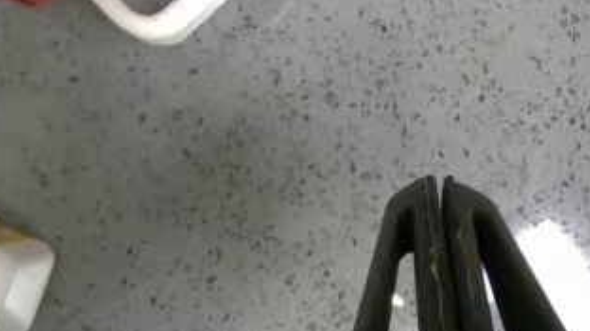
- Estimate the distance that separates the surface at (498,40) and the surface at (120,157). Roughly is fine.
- 7 inches
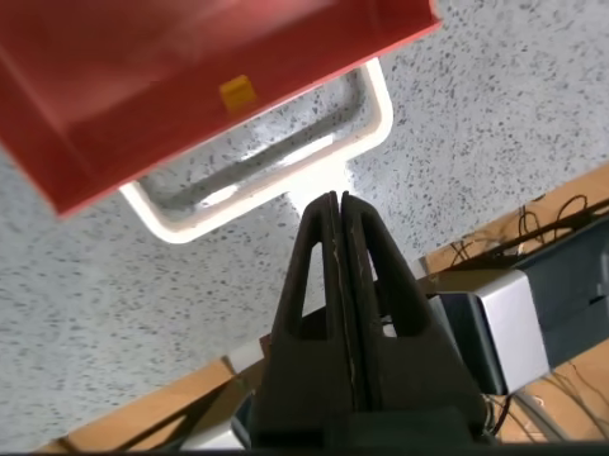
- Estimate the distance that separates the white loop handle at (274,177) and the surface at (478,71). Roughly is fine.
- 6 inches
